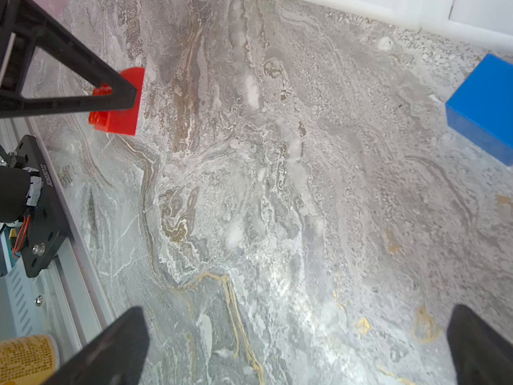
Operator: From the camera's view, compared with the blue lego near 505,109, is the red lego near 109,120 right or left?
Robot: left
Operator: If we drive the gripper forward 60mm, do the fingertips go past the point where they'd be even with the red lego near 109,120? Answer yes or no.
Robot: no
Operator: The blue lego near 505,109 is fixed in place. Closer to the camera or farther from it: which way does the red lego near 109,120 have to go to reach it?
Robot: closer
